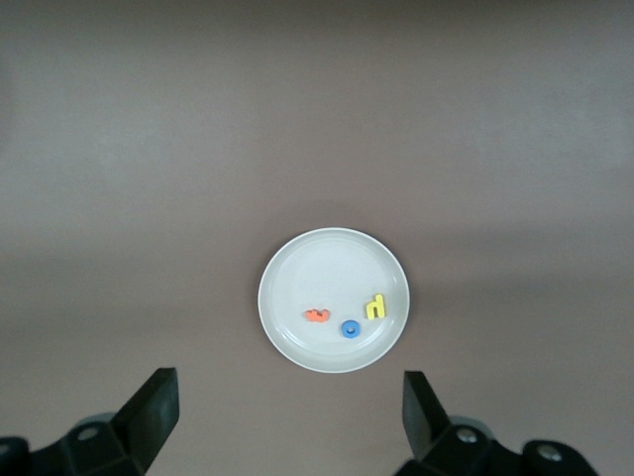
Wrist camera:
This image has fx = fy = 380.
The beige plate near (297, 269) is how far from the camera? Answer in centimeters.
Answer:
Around 51.4 cm
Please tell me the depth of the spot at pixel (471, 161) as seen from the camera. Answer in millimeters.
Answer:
Around 494 mm
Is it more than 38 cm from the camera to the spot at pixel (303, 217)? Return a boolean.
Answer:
True
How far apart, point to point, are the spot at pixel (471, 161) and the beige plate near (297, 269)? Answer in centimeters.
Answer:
Around 26.6 cm
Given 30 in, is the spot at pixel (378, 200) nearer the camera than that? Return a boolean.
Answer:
True
